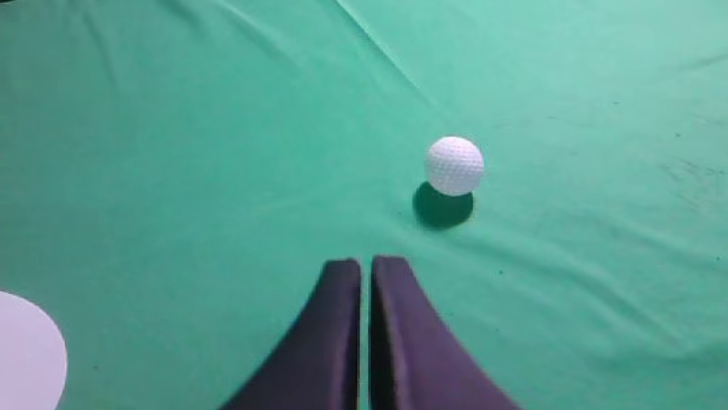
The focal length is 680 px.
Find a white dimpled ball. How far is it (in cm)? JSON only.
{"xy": [454, 162], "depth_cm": 43.9}
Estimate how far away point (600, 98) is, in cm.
55.5
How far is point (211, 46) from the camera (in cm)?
59.7
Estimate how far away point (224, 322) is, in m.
0.384
